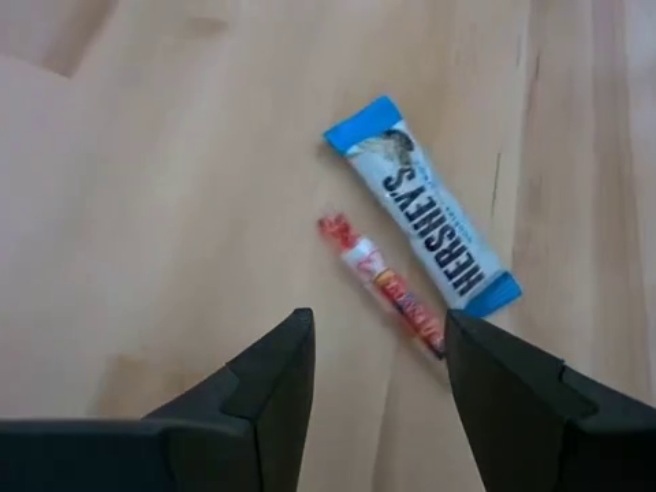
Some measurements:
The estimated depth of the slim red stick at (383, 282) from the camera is 15.9cm.
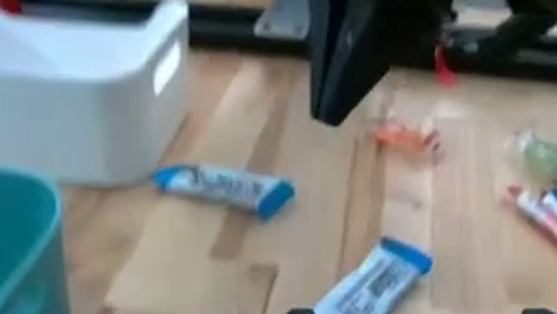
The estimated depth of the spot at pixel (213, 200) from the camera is 40.9cm.
